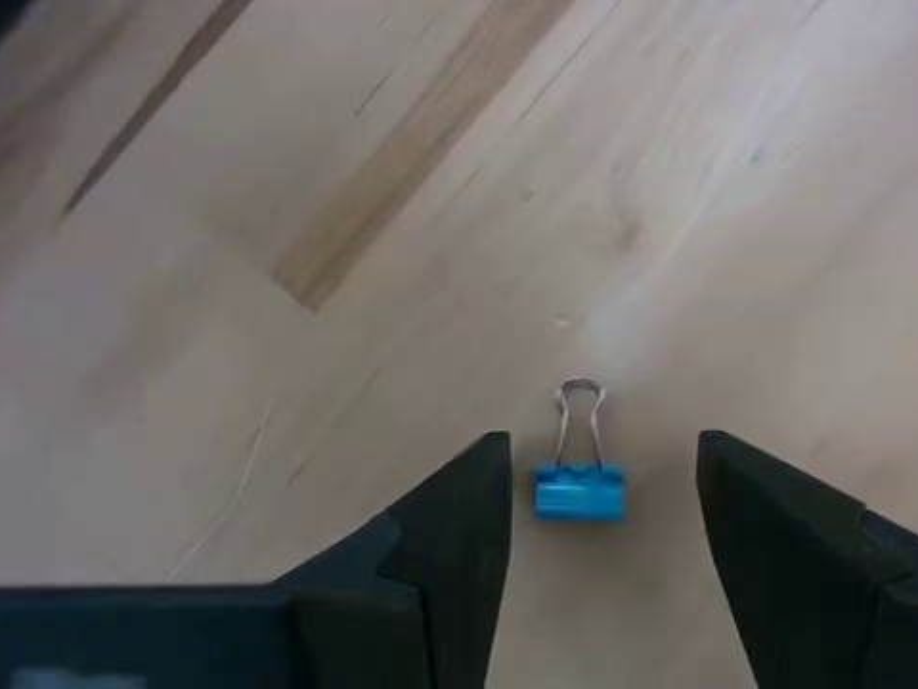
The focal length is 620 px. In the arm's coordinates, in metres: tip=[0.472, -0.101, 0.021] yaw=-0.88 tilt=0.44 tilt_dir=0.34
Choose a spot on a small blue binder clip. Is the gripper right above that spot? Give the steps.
Small blue binder clip: pixel (580, 490)
Spot straight below the gripper: (596, 454)
Error right in the picture ≈ -0.004 m
Error up in the picture ≈ -0.005 m
Picture right, in the arm's axes = (cos(yaw), sin(yaw)) = (cos(-0.88), sin(-0.88)) = (0.637, -0.771)
Picture up, in the arm's axes = (-sin(yaw), cos(yaw)) = (0.771, 0.637)
Move = error right × picture right + error up × picture up = -0.004 × (0.637, -0.771) + (-0.005) × (0.771, 0.637) = (-0.006, 0.000) m
Goal = tip + move = (0.472, -0.101) + (-0.006, 0.000) = (0.466, -0.101) m
Distance to move = √((-0.006)² + 0.000²) = 0.006 m
Lined up (within 0.02 m)? 0.006 < 0.02, so yes
